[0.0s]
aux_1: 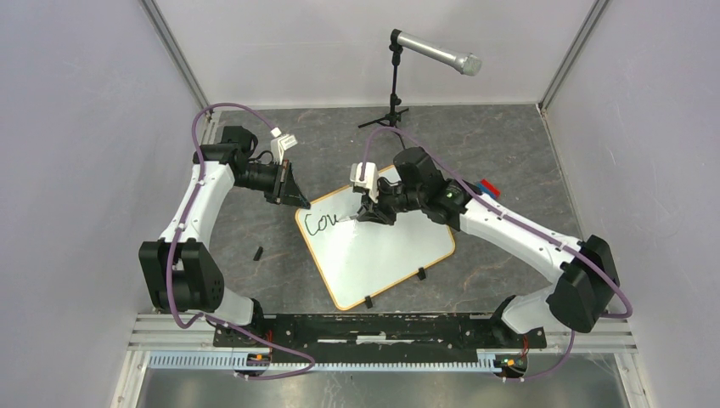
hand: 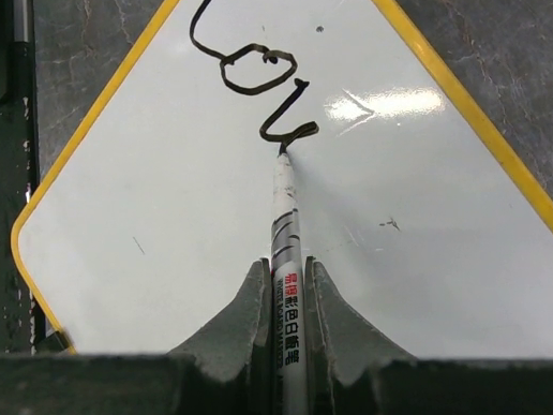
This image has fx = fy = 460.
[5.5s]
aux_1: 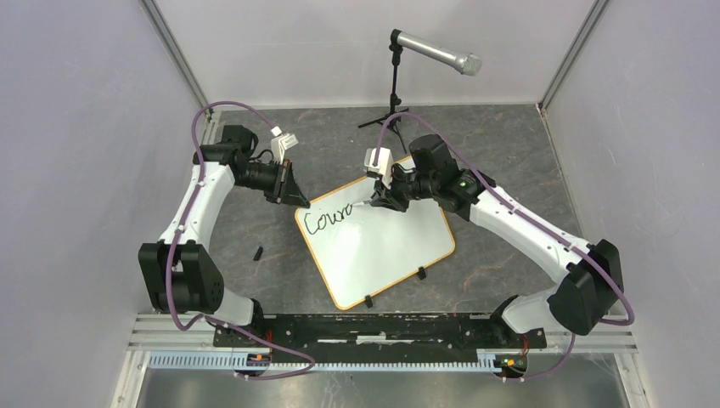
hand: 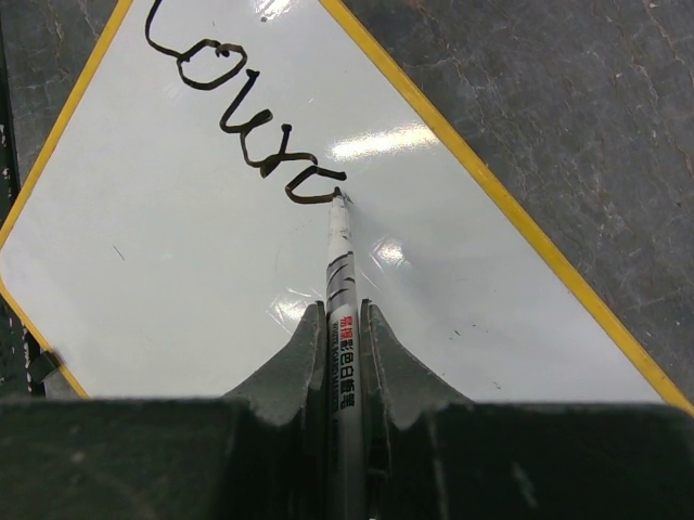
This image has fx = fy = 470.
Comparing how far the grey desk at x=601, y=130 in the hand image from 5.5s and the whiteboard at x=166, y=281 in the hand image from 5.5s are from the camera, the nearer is the whiteboard.
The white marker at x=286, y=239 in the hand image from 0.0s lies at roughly 136 millimeters from the camera.
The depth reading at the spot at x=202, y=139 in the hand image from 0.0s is 211 millimeters.
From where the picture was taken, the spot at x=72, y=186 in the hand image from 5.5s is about 252 millimeters away.
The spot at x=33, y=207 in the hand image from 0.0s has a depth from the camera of 287 millimeters.
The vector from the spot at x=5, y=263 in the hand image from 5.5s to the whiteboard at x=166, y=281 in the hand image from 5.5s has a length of 134 millimeters.
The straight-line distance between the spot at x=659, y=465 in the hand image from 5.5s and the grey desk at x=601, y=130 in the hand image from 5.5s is 430 millimeters.
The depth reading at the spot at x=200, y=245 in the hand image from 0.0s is 226 millimeters.
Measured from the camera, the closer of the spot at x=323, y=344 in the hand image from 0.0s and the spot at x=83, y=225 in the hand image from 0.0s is the spot at x=323, y=344 in the hand image from 0.0s.
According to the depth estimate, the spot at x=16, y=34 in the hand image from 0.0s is 376 millimeters from the camera.
